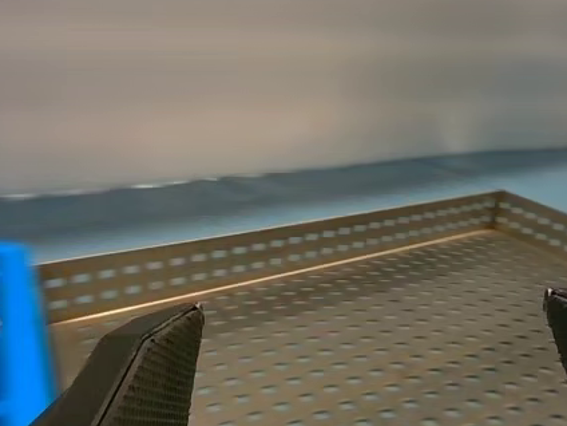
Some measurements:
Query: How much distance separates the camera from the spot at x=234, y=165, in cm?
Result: I'd estimate 60.9 cm.
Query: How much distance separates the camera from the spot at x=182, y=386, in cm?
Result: I'd estimate 9.1 cm.
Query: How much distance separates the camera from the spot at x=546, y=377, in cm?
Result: I'd estimate 27.7 cm.
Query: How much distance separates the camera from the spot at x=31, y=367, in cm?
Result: I'd estimate 18.2 cm.
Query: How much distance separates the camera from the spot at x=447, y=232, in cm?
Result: I'd estimate 46.8 cm.
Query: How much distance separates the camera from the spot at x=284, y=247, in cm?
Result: I'd estimate 39.5 cm.
